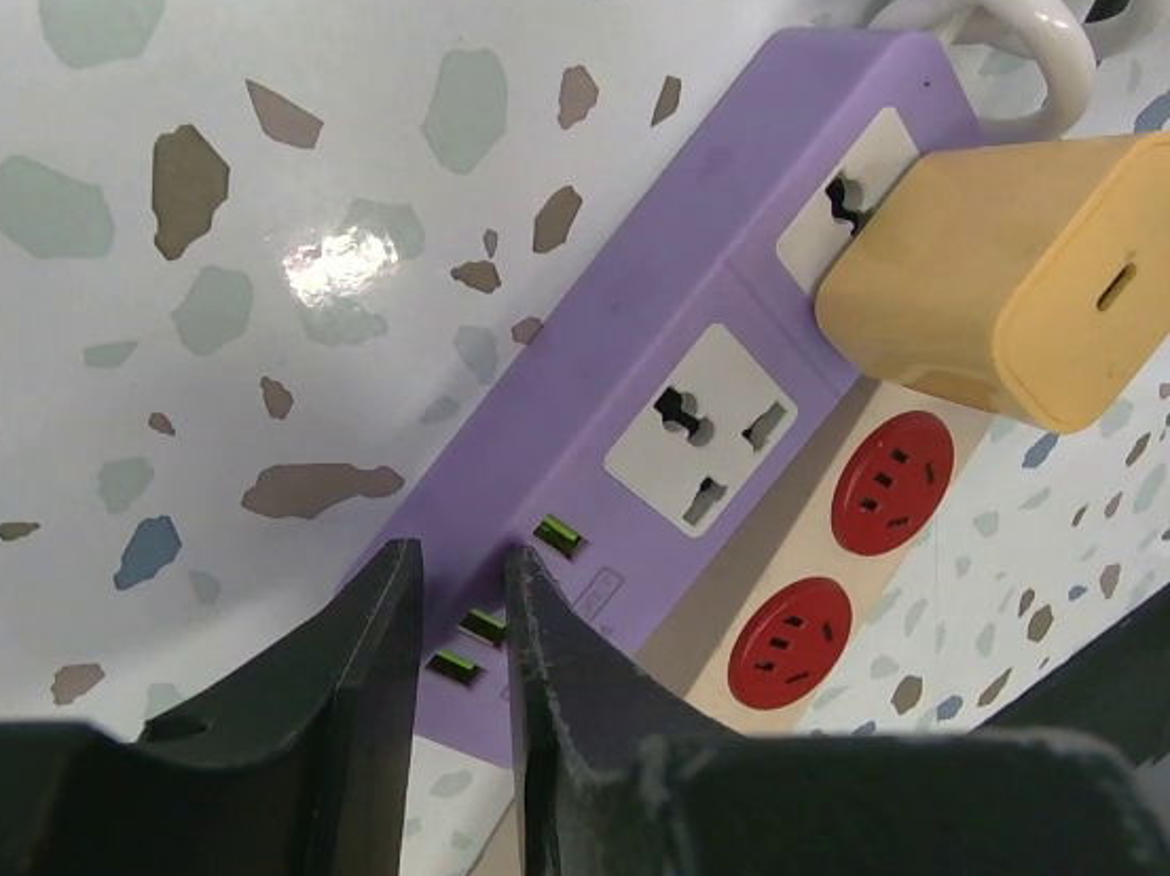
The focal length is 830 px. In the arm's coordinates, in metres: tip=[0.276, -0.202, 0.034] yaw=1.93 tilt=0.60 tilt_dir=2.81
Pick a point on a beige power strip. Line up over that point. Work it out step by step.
Beige power strip: pixel (785, 544)
Going straight down, the gripper lands at: (457, 550)
Error right in the picture ≈ 0.076 m
Error up in the picture ≈ -0.016 m
Picture right, in the arm's axes = (cos(yaw), sin(yaw)) = (cos(1.93), sin(1.93)) = (-0.352, 0.936)
Picture up, in the arm's axes = (-sin(yaw), cos(yaw)) = (-0.936, -0.352)
Move = error right × picture right + error up × picture up = 0.076 × (-0.352, 0.936) + (-0.016) × (-0.936, -0.352) = (-0.012, 0.077) m
New position = tip + move = (0.276, -0.202) + (-0.012, 0.077) = (0.264, -0.125) m
Distance to move = √((-0.012)² + 0.077²) = 0.078 m
Lined up before the move (within 0.02 m)? 0.078 ≥ 0.02, so no
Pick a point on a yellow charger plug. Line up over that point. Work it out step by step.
Yellow charger plug: pixel (1003, 286)
Going straight down, the gripper lands at: (457, 550)
Error right in the picture ≈ 0.066 m
Error up in the picture ≈ 0.053 m
Picture right, in the arm's axes = (cos(yaw), sin(yaw)) = (cos(1.93), sin(1.93)) = (-0.352, 0.936)
Picture up, in the arm's axes = (-sin(yaw), cos(yaw)) = (-0.936, -0.352)
Move = error right × picture right + error up × picture up = 0.066 × (-0.352, 0.936) + 0.053 × (-0.936, -0.352) = (-0.073, 0.043) m
New position = tip + move = (0.276, -0.202) + (-0.073, 0.043) = (0.203, -0.159) m
Distance to move = √((-0.073)² + 0.043²) = 0.085 m
Lined up before the move (within 0.02 m)? 0.085 ≥ 0.02, so no
